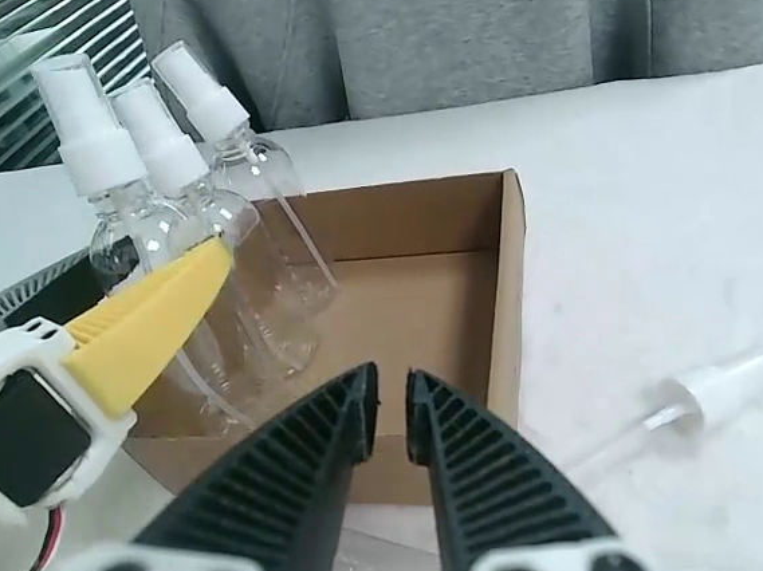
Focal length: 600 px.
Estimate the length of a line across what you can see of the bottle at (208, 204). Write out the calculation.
True size: about 15.7 cm
Endpoints: (130, 84), (310, 359)
Apparent size = sqrt((310 - 130)^2 + (359 - 84)^2) = 329 px
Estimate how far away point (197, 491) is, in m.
0.092
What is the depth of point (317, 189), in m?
0.455
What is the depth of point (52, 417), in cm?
15.2
